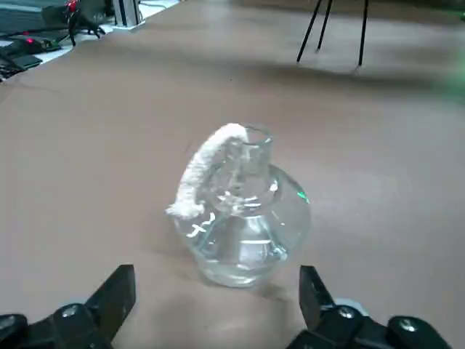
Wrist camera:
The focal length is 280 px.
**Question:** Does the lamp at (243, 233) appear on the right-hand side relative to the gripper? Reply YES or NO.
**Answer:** YES

